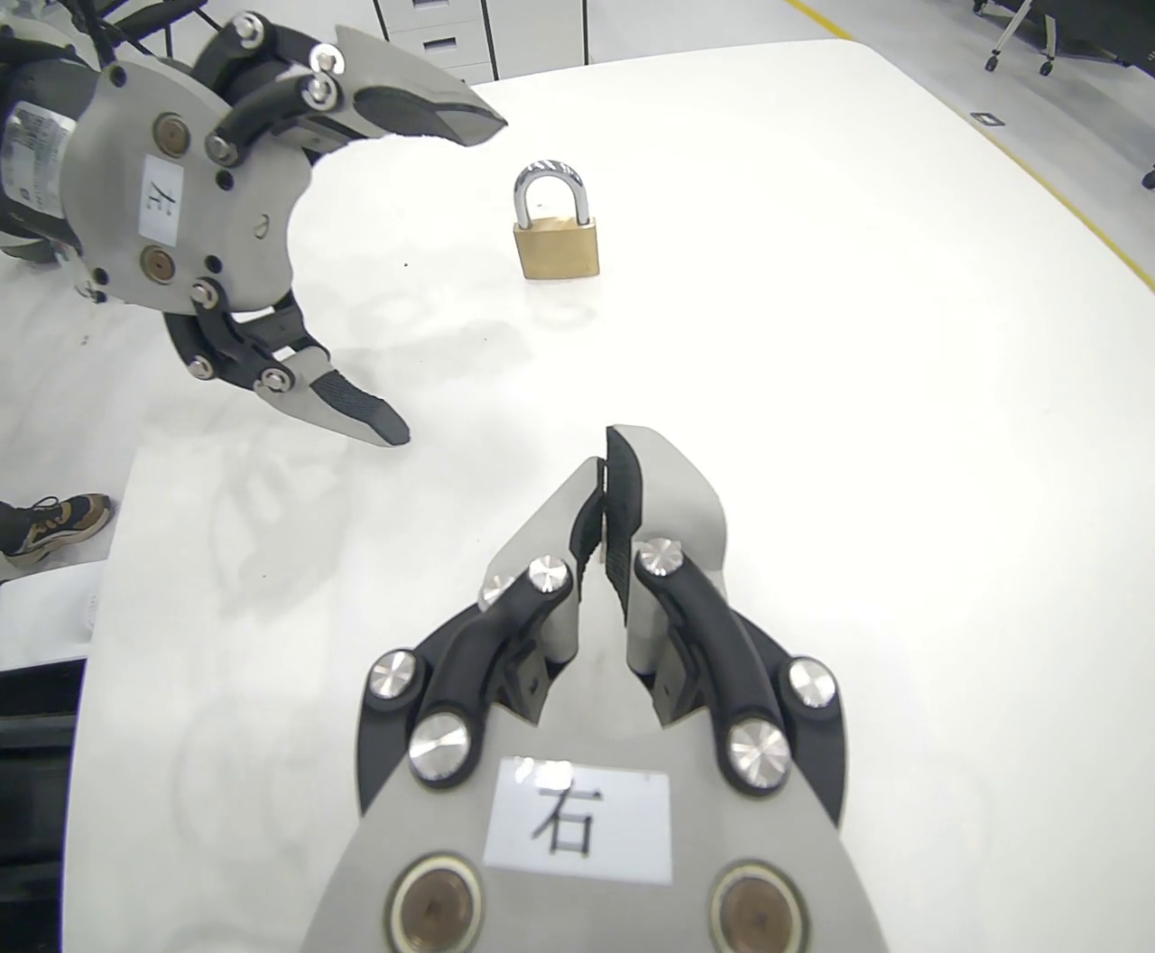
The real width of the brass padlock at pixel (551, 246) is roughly 39mm.
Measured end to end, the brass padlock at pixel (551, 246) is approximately 61mm.
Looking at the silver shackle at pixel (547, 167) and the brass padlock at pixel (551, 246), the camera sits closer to the silver shackle.
